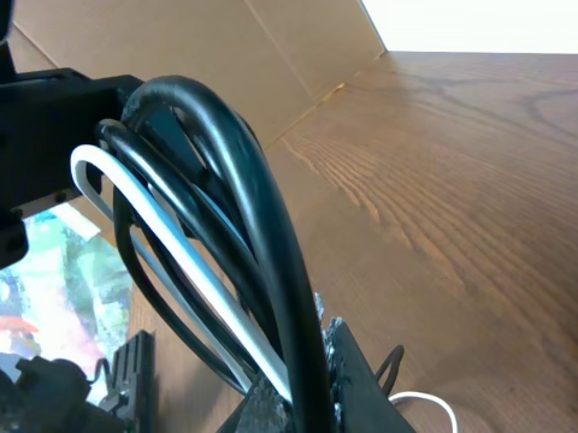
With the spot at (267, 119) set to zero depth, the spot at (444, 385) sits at -63.1 centimeters.
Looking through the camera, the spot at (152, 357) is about 59.5 centimeters away.
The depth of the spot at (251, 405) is 6.4 centimeters.
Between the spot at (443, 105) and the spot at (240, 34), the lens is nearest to the spot at (443, 105).
